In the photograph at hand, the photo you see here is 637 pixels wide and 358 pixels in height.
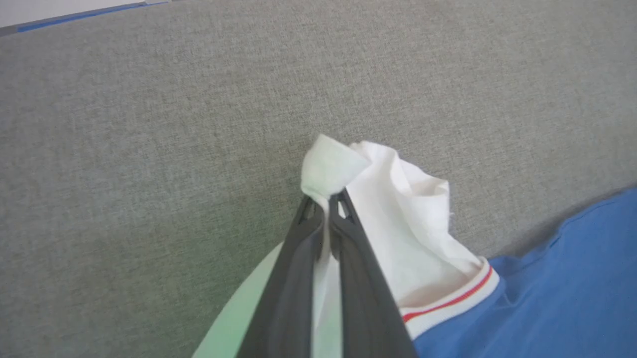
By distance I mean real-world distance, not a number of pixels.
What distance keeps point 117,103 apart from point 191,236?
0.236 feet

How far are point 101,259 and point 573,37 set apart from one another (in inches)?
12.18

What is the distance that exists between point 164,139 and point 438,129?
0.138 metres

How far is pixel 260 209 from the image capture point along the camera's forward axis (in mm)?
110

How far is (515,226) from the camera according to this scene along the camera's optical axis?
12.9 centimetres

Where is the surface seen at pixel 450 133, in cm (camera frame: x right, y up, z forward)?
(7.3, 2.0, 13.3)

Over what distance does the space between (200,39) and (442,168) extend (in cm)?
14.4

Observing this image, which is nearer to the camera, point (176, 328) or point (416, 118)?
point (176, 328)

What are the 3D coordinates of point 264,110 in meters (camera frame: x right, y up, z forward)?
(-0.026, 0.029, 0.119)

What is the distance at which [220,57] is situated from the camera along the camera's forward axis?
121mm

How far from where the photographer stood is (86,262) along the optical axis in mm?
97

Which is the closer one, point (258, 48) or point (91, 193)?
point (91, 193)

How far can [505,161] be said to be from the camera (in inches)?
5.32

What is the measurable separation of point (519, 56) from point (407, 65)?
0.269 feet

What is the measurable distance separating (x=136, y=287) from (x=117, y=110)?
80 mm

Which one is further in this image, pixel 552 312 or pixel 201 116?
pixel 552 312

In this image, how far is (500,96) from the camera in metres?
0.144

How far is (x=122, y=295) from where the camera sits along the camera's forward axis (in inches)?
3.82

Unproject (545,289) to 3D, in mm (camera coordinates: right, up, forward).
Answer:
(132, -70, 133)

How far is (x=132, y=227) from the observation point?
10.2cm

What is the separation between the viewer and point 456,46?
5.72 inches
